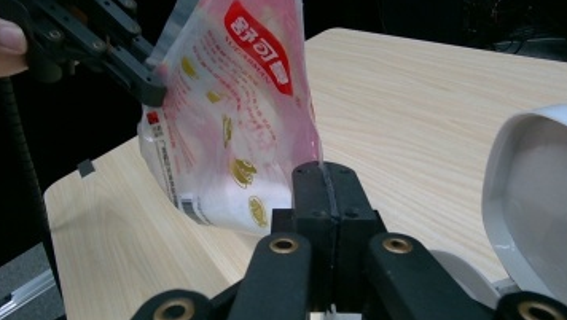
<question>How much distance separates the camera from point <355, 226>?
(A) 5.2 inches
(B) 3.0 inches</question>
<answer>B</answer>
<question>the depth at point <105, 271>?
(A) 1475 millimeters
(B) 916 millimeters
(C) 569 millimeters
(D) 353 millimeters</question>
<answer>D</answer>
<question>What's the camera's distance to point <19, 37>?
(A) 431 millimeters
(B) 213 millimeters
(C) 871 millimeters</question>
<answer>B</answer>
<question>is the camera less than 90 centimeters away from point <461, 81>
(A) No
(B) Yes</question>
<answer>B</answer>
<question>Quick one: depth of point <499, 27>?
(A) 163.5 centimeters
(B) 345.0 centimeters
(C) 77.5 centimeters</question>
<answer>A</answer>
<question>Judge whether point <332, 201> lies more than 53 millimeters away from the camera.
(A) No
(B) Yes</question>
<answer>B</answer>
